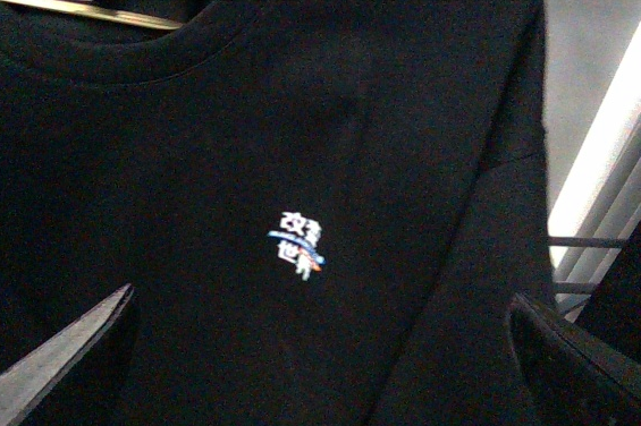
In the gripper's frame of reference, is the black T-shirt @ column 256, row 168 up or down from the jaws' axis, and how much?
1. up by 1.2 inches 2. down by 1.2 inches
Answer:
2. down by 1.2 inches
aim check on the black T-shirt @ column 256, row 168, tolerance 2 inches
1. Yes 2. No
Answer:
1. Yes
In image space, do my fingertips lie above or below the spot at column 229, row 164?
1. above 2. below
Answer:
2. below
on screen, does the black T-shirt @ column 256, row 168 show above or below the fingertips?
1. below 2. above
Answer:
2. above
